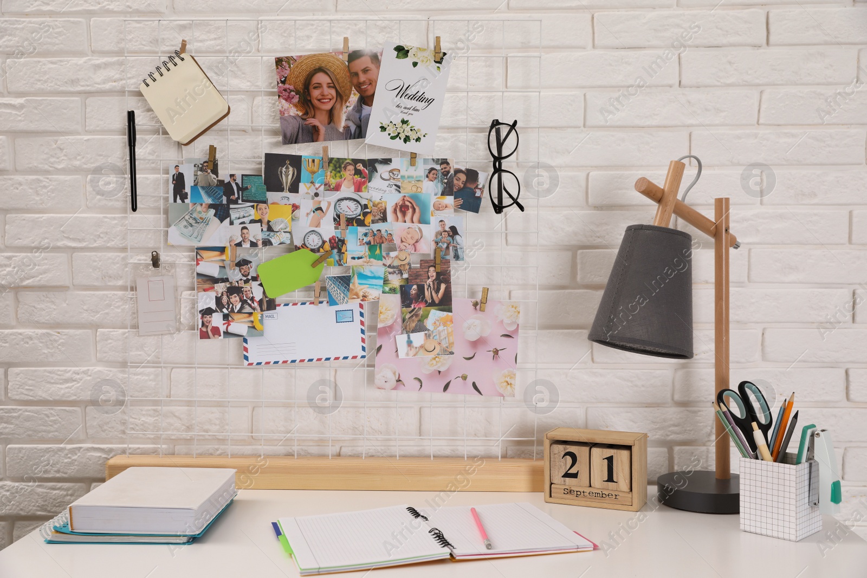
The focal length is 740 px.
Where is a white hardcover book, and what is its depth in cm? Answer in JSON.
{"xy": [154, 502], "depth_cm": 90.0}
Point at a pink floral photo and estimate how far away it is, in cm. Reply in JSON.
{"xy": [467, 359], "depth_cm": 111.5}
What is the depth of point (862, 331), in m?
1.101
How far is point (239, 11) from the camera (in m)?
1.112
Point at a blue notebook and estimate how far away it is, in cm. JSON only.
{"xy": [73, 537], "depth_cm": 88.7}
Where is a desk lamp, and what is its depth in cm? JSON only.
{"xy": [668, 316], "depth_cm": 96.0}
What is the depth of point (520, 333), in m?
1.121
